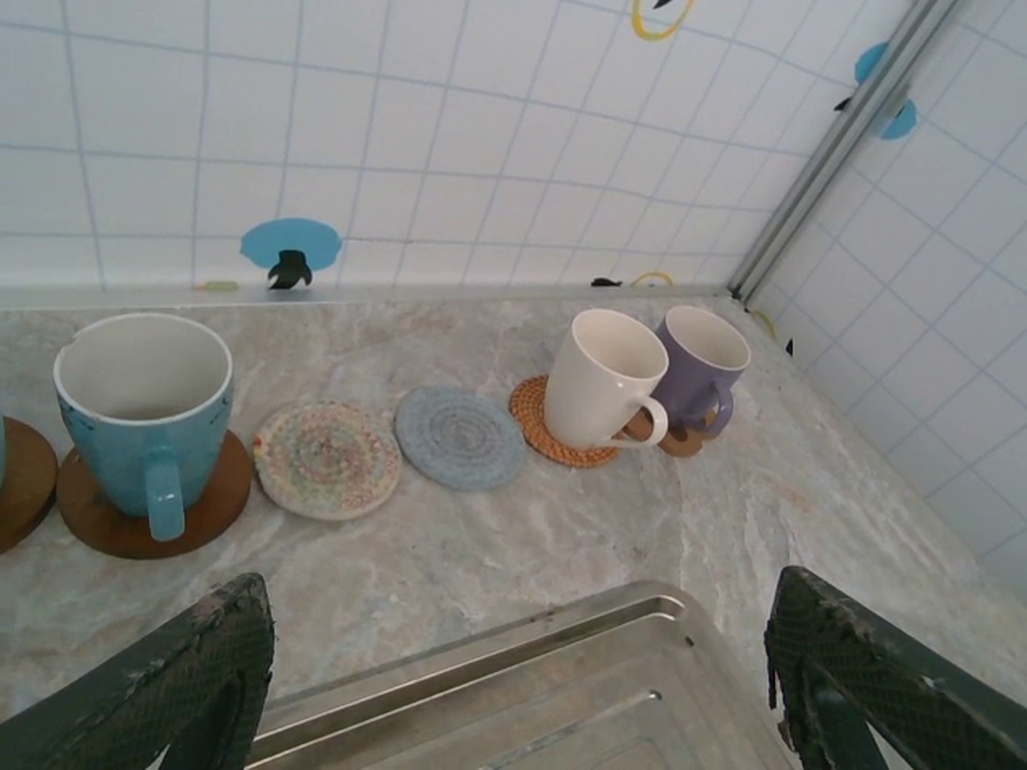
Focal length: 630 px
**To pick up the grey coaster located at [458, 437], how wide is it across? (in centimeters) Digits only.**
10.9

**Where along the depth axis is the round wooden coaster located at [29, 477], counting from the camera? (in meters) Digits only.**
0.368

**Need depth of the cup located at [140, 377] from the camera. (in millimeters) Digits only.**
359

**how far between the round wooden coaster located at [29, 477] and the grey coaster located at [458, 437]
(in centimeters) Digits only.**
28.0

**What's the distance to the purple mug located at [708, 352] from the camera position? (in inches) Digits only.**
23.5

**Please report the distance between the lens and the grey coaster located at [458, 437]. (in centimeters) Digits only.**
50.8

